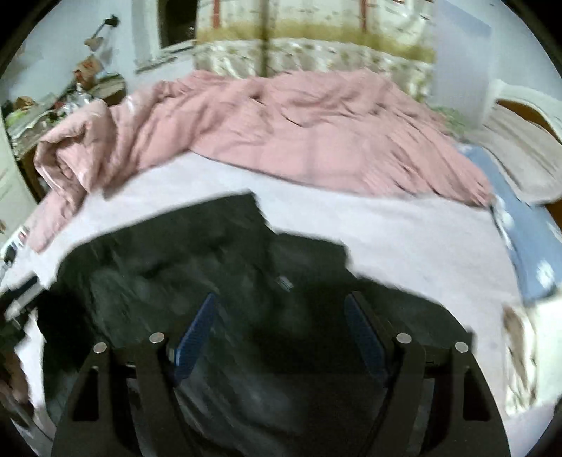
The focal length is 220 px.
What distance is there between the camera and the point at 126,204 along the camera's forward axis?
0.41 metres

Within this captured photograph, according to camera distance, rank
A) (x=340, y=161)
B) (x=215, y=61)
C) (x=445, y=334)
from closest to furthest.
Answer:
(x=445, y=334)
(x=340, y=161)
(x=215, y=61)

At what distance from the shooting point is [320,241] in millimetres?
302

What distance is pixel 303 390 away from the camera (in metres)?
0.17

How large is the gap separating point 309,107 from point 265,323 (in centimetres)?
54.3

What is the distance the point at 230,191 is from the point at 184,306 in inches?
10.07

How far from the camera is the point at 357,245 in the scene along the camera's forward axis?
0.33 metres

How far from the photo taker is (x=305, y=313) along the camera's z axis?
238 millimetres

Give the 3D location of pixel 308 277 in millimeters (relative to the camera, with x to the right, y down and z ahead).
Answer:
(37, 52, 269)

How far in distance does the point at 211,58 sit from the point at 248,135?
0.76 m

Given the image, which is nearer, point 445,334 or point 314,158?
point 445,334

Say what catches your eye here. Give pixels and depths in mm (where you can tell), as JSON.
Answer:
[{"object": "black garment", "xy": [176, 253], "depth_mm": 295}, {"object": "blue patterned cloth", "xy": [520, 232]}]

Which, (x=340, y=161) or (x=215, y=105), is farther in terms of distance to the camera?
(x=215, y=105)

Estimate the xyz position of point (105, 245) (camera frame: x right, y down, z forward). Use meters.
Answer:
(-0.297, 0.016, 0.279)

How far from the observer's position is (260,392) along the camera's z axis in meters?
0.17

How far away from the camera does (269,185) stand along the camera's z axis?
43.3 cm

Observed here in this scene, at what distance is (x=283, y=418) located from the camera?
0.15 m

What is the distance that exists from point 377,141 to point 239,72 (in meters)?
0.81
